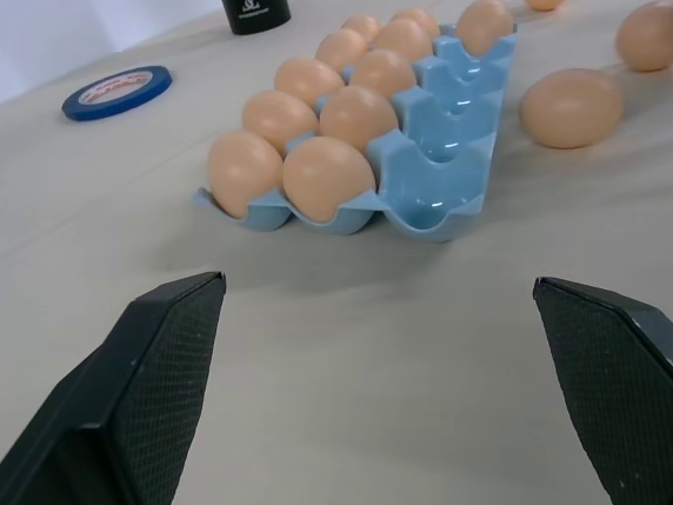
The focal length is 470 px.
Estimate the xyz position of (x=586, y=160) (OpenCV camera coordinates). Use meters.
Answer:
(0.129, -0.048, 0.236)

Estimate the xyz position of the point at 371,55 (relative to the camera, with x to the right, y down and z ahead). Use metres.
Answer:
(0.020, -0.115, 0.272)

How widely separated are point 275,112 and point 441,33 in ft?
0.56

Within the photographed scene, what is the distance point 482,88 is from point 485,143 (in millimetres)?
84

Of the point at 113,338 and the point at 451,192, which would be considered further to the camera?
the point at 451,192

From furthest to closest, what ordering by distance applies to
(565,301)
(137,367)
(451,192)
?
(451,192) > (565,301) > (137,367)

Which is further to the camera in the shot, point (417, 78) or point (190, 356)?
point (417, 78)

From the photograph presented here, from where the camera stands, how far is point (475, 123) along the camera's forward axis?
0.797 feet

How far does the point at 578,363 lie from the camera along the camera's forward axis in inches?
3.30

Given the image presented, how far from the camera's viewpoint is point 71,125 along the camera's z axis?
47.5 centimetres

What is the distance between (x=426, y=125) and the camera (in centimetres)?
25.1

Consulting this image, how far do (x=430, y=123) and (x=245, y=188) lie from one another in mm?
105

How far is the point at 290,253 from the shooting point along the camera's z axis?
23.6cm

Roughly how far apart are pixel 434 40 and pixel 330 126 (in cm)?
14.1

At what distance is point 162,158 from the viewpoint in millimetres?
352

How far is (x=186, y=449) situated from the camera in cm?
8.1

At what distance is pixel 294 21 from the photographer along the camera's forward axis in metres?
0.59

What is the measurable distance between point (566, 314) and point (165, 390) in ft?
0.24

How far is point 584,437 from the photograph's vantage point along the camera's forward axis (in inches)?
3.21

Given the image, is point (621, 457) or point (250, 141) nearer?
point (621, 457)

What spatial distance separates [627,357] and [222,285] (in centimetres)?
7.8

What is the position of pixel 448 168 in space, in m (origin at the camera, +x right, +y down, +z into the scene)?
(0.053, -0.040, 0.219)

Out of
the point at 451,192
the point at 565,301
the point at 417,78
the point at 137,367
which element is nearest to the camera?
the point at 137,367
